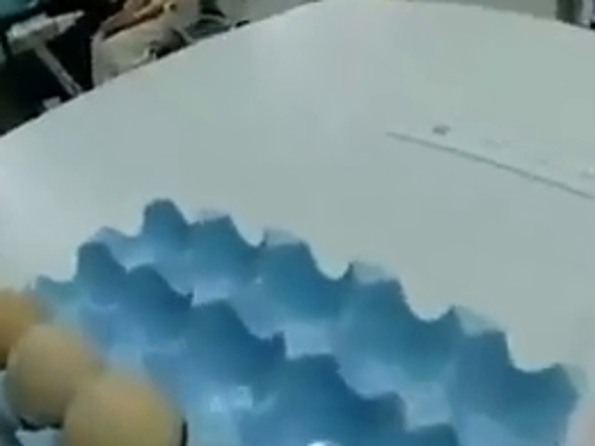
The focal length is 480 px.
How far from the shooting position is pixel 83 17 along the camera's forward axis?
6.588 feet

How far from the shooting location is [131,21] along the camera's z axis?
207.8 centimetres

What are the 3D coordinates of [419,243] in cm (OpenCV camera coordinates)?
(7.0, 1.0, 26.6)

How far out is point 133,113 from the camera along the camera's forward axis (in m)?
0.503

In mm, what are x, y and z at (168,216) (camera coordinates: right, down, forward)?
(-73, -4, 266)

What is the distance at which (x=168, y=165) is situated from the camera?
0.378 m

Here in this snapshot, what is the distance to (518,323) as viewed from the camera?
0.688 feet

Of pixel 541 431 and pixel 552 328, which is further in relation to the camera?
pixel 552 328

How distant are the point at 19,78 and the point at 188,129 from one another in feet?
5.722

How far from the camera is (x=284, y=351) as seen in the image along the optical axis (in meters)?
0.166

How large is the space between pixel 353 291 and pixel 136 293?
99 mm

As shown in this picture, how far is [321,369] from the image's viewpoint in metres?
0.160

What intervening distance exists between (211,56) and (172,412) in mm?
621

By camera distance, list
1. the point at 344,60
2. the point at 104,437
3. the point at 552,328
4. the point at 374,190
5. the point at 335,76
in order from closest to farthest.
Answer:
the point at 104,437
the point at 552,328
the point at 374,190
the point at 335,76
the point at 344,60

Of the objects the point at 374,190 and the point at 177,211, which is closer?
the point at 177,211

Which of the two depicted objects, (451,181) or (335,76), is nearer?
(451,181)

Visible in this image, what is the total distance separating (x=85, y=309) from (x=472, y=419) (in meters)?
0.175

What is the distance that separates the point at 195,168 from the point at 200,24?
2072mm

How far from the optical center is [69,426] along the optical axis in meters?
0.128

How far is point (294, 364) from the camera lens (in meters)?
0.161

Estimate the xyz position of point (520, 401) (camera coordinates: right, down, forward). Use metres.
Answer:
(0.086, 0.062, 0.156)

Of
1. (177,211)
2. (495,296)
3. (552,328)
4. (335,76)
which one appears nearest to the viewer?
(552,328)

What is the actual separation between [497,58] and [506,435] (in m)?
0.526
